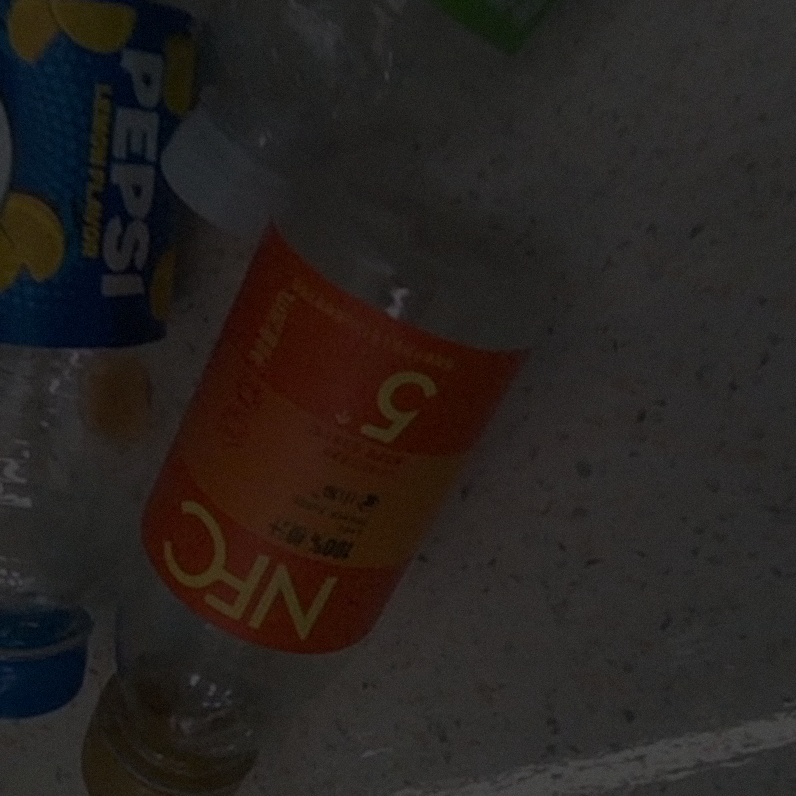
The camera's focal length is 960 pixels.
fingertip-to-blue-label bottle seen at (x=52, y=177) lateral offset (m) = 0.072 left
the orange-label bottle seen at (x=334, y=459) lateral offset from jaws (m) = 0.011 left
